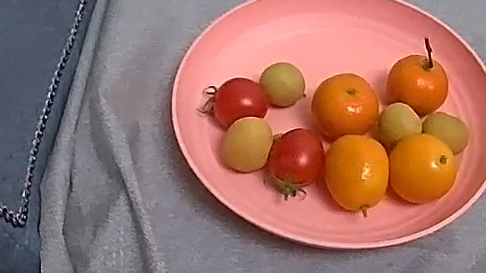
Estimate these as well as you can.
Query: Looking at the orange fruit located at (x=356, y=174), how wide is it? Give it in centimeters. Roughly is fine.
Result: 3 centimeters, roughly.
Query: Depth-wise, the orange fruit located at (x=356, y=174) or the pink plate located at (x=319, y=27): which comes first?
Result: I'd say the orange fruit.
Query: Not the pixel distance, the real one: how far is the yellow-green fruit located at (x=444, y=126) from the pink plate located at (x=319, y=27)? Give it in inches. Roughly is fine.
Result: It comes to 5 inches.
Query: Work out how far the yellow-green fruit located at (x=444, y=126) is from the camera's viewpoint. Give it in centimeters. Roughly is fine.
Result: Around 34 centimeters.
